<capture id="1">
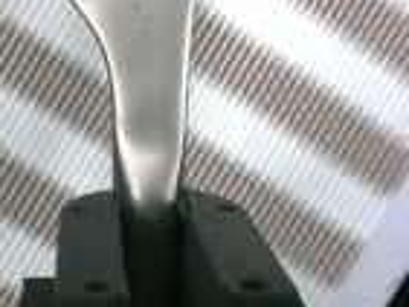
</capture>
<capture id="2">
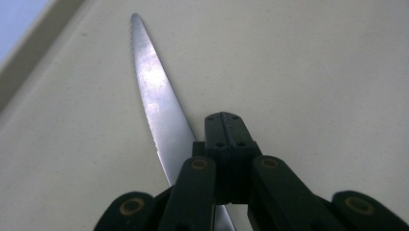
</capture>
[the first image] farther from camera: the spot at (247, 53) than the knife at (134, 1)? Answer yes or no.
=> Yes.
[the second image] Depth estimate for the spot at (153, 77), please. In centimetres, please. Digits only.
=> 10.2
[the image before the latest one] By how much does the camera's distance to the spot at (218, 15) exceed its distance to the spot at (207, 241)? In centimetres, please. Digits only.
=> 5.0
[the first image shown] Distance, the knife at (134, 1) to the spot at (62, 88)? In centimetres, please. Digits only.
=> 4.0
